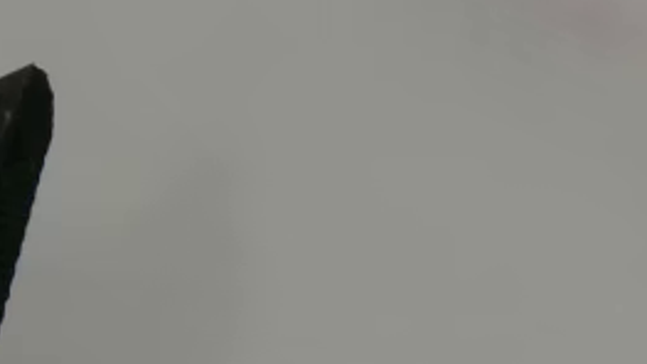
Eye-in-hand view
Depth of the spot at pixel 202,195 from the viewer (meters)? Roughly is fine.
It's roughly 0.31 m from the lens.
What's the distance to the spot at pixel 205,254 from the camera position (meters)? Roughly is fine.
Close to 0.29 m.
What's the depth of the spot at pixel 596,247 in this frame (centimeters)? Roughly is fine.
That's 29 cm.
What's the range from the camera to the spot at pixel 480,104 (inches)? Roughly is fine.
Approximately 14 in.
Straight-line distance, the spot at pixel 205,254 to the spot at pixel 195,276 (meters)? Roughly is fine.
Approximately 0.01 m.
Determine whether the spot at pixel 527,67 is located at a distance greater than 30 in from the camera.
No
